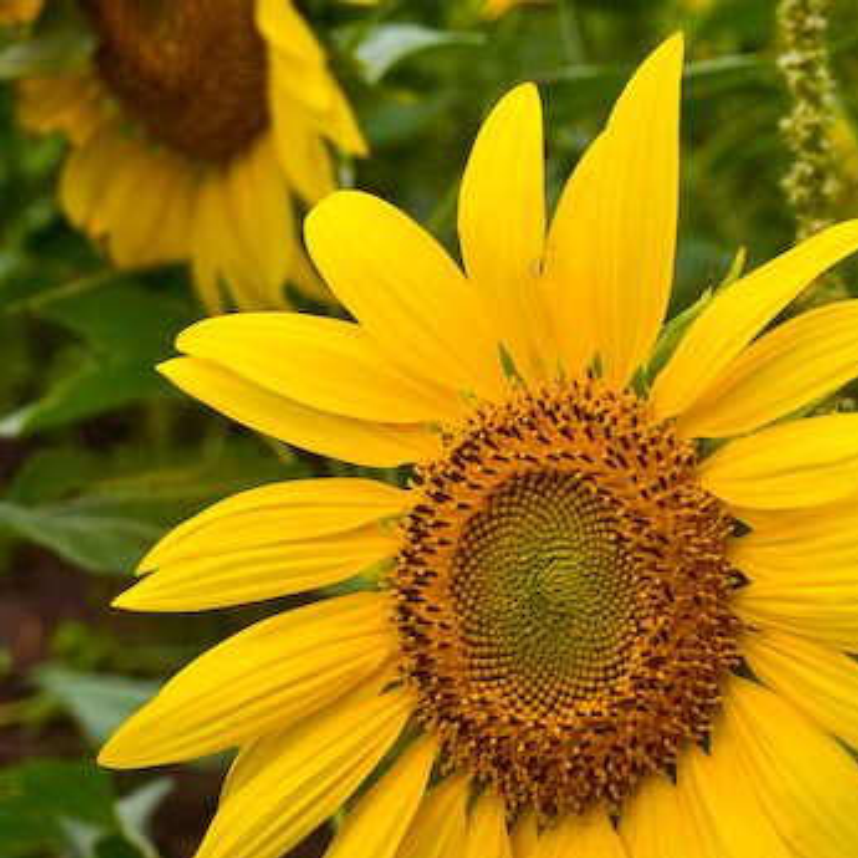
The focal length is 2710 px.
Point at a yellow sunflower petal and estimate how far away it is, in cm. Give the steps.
Position in the image: (620, 227)
Edges: (580, 374), (670, 38)
Size in pixels = √((670 − 580)² + (374 − 38)²) = 348 px
True size ≈ 7.7 cm
Distance from the camera = focal length × true size / size in pixels = 2710 × 7.7 / 348 = 60.0 cm
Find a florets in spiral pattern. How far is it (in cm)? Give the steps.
Position in the image: (563, 600)
Edges: (563, 809), (568, 386)
Size in pixels = √((568 − 563)² + (809 − 386)²) = 423 px
True size ≈ 9.7 cm
Distance from the camera = focal length × true size / size in pixels = 2710 × 9.7 / 423 = 62.1 cm
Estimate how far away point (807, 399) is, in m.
0.58
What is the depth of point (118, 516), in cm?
84.8
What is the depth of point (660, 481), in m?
0.60
